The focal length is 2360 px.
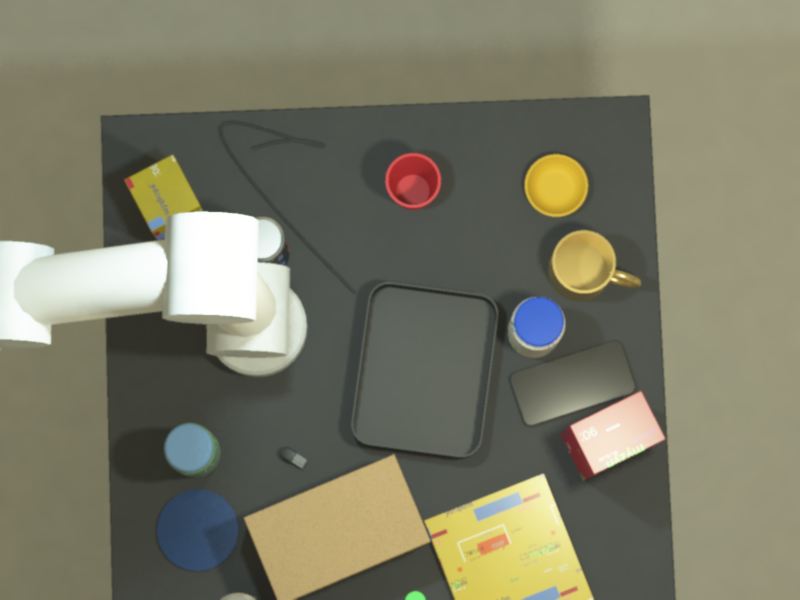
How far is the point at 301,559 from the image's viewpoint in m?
2.746

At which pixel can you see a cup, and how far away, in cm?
[413, 181], 289.0 cm

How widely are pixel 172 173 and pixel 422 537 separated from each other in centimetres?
51.6

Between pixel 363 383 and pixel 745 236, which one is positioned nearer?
pixel 363 383

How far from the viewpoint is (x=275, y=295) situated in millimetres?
2661

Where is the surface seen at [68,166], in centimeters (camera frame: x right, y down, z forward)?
(-53.5, -21.5, 380.2)

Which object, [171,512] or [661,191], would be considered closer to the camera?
[171,512]

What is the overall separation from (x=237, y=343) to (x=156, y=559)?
1.142 ft

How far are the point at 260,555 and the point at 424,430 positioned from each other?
261 millimetres

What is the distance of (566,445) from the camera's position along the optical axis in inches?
112.11

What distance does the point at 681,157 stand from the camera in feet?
12.477

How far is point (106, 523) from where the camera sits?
12.248 ft

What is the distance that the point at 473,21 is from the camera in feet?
12.566

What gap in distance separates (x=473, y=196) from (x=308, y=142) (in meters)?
0.213

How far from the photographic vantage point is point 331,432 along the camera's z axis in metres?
2.857

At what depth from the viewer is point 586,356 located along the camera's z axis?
286.0 centimetres

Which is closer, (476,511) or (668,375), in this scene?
(476,511)

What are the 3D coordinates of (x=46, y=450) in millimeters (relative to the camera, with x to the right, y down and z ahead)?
(-562, 239, 3747)

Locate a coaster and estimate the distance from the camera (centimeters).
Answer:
[197,530], 283.9 centimeters
